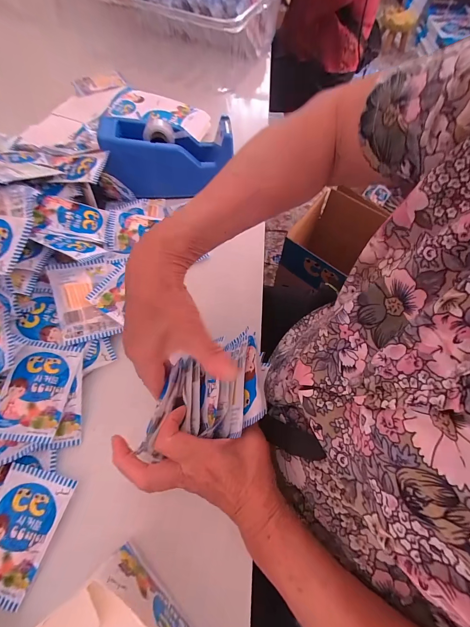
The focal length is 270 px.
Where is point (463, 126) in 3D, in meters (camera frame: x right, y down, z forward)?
(0.146, -0.119, 0.169)

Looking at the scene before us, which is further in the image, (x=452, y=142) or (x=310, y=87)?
(x=310, y=87)

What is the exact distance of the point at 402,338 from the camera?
18.4 centimetres

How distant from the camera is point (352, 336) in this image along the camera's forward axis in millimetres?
223

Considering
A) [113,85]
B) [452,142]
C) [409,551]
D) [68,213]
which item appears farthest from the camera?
[113,85]

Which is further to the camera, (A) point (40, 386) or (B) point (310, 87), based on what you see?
(B) point (310, 87)

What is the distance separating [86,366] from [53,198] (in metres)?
0.23

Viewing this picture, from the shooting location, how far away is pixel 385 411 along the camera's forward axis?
0.609 ft

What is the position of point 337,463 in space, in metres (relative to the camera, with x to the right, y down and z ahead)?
(0.077, 0.114, 0.202)

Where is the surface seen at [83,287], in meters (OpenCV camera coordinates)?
(-0.187, -0.032, 0.344)

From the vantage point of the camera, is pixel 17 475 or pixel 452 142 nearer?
pixel 452 142

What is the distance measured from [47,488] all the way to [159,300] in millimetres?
229

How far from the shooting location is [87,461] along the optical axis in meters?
0.29

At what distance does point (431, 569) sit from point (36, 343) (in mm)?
391

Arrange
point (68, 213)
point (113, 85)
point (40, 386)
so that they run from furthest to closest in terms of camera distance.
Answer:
point (113, 85) > point (68, 213) > point (40, 386)

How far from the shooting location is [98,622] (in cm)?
22.2

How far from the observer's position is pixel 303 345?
0.33m

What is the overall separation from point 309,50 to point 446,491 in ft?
4.07

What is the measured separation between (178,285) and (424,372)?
183 mm

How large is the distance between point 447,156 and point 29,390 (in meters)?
0.42

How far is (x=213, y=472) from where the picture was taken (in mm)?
239

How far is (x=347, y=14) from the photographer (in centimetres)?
81.3

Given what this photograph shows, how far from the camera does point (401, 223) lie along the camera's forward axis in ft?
0.69
